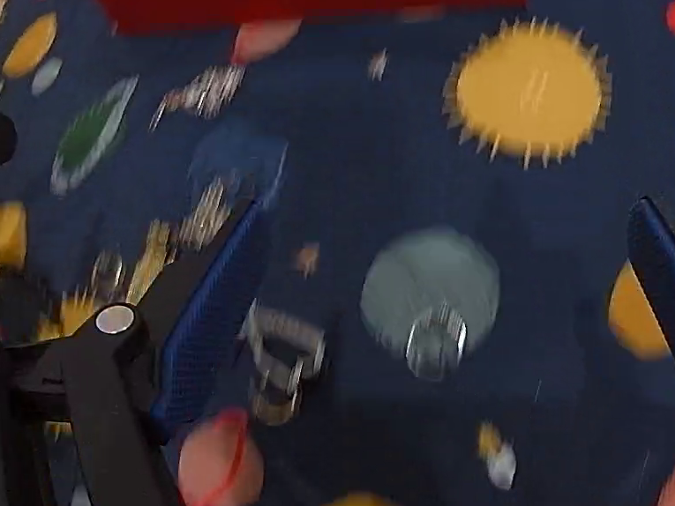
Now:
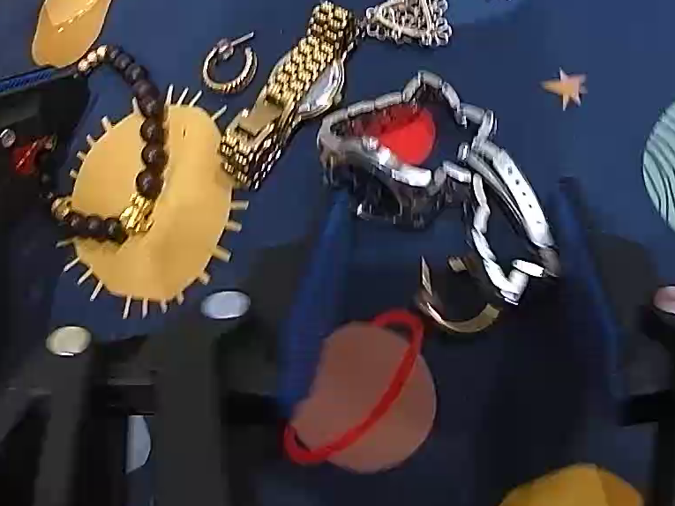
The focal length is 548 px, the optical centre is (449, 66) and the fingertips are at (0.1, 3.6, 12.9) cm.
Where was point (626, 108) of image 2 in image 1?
[347, 263]
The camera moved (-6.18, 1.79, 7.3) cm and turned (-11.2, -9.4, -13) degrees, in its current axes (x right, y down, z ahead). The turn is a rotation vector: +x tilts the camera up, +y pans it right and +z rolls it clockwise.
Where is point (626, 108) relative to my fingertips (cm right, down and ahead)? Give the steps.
Same point in image 1: (347, 263)
Lens distortion: too large to triangulate
Estimated depth ≈ 13.5 cm
Right of the camera ≈ 4.5 cm
Down from the camera ≈ 1.1 cm
Offset = (right, down, depth) - fingertips = (4.5, 1.1, 13.5) - (0.1, 3.6, 12.9) = (4.4, -2.5, 0.6) cm
Would the fingertips close on that exact spot? no
